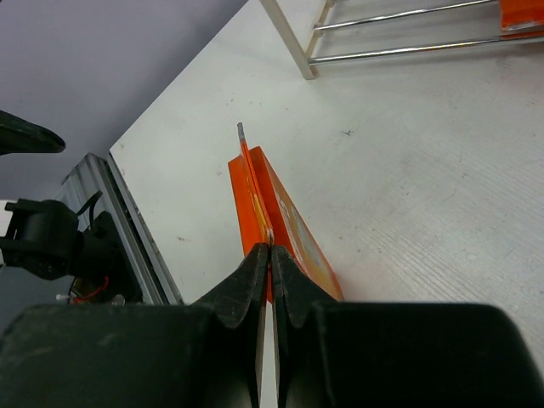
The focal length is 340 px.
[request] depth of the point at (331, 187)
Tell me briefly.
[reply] Estimated at 37.9 cm.
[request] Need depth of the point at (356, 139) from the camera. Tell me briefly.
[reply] Maybe 39.0 cm.
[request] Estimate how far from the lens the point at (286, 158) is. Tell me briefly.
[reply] Depth: 42.9 cm.
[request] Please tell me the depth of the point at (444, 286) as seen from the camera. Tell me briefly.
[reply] That's 28.4 cm.
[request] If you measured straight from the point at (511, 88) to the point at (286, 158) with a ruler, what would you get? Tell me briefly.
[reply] My estimate is 24.6 cm.
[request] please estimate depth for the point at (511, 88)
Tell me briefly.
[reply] Estimated at 32.6 cm.
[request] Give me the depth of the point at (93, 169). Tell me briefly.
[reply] I'd say 65.5 cm.
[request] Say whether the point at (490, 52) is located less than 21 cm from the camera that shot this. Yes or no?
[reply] No
